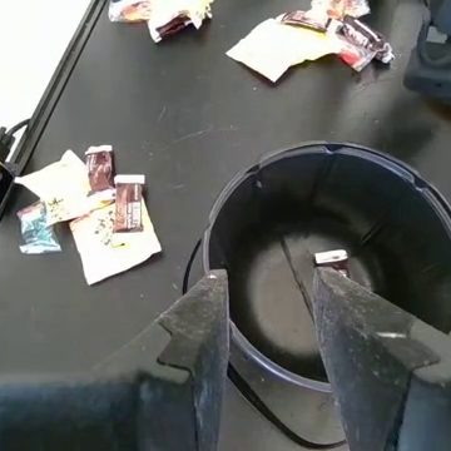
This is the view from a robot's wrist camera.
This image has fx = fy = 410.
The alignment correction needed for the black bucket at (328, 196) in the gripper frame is 0.079 meters right and 0.050 meters down.
